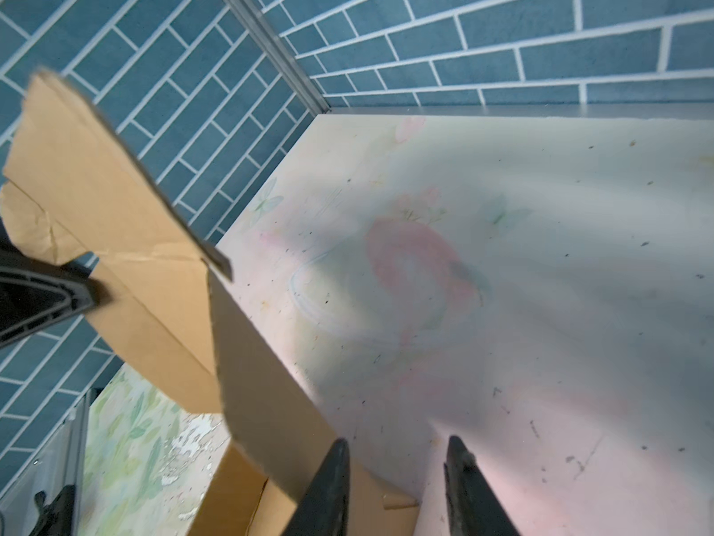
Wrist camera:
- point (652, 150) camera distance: 213 mm.
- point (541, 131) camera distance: 288 mm.
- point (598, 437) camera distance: 155 mm.
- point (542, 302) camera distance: 210 mm.
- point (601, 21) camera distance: 235 mm.
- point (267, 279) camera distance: 469 mm.
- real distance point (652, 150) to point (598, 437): 207 mm.
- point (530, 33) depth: 282 mm.
